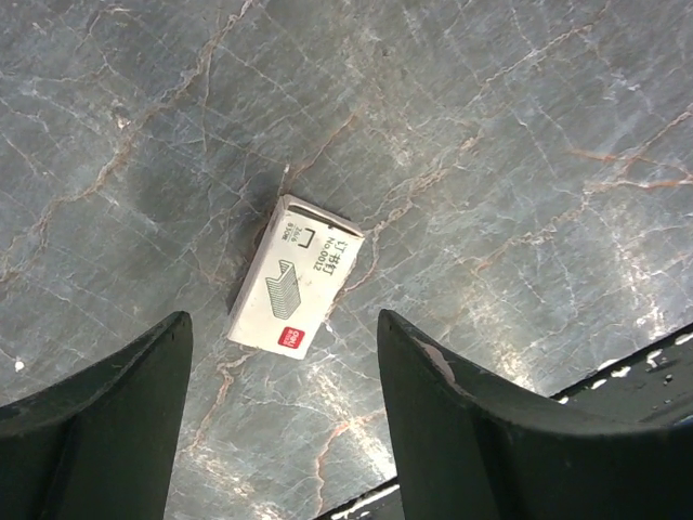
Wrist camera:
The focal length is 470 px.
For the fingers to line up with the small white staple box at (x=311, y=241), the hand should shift 1 centimeter to the right.
